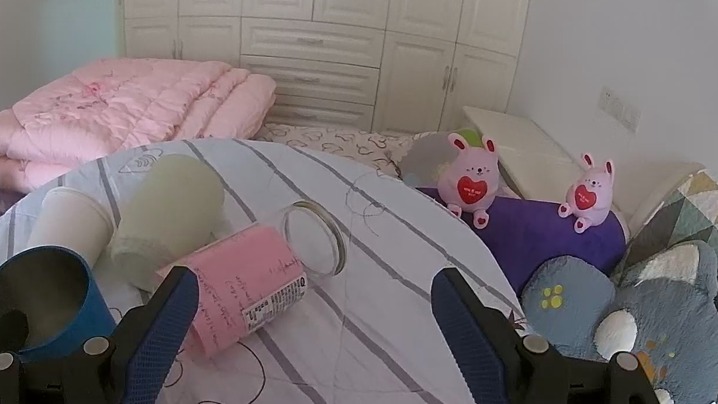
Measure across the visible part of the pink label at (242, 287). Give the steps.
Actual span ≈ 6.1 cm
Endpoints: (219, 240), (261, 324)
Span in pixels = √((261 - 219)² + (324 - 240)²) = 94 px
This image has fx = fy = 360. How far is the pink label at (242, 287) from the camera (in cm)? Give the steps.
Depth = focal length × actual span / span in pixels = 360 × 6.1 / 94 = 23.4 cm
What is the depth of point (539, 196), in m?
0.912
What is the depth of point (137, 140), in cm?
87.4
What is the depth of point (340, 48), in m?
1.858
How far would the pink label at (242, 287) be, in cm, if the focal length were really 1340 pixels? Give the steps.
Depth = focal length × actual span / span in pixels = 1340 × 6.1 / 94 = 87.0 cm
